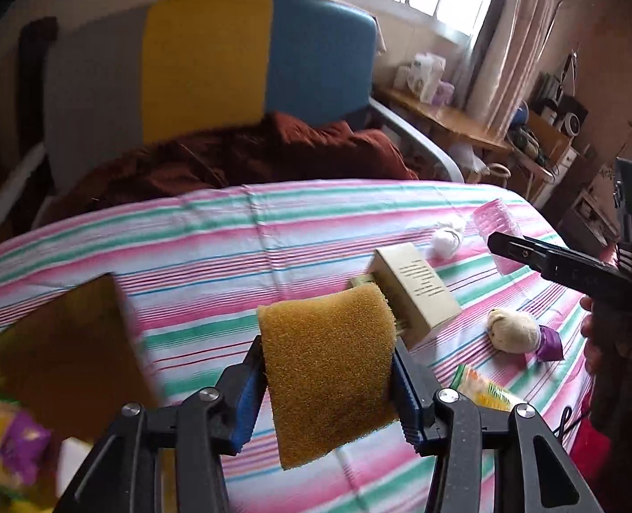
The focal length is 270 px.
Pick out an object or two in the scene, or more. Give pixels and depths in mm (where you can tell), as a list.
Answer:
- gold box [62,350]
- brown blanket [239,154]: 609 mm
- white fluffy ball [446,236]: 338 mm
- armchair [204,62]: 585 mm
- small plush bear [512,330]: 244 mm
- cream box [412,293]: 234 mm

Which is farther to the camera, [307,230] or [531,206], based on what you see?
[531,206]

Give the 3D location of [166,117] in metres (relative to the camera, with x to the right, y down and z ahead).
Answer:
(-0.440, -0.412, 0.641)

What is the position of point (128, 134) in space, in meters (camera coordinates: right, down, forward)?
(-0.561, -0.372, 0.614)

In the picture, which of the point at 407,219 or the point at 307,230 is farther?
the point at 407,219

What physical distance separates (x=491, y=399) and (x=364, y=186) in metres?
0.360

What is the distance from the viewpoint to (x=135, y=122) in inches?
23.82

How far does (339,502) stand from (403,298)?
185 millimetres

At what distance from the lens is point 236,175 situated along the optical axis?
0.597 m

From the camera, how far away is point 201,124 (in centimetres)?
69.9

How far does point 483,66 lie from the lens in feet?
3.351

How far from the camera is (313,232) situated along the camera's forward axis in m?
0.336

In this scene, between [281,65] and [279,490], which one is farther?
[281,65]

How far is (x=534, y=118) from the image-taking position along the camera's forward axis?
1.382 m

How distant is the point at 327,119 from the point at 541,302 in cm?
80.7

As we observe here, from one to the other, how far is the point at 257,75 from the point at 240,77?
0.052 metres

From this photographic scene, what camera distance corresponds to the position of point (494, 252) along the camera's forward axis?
0.615ft

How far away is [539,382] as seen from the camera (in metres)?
0.235
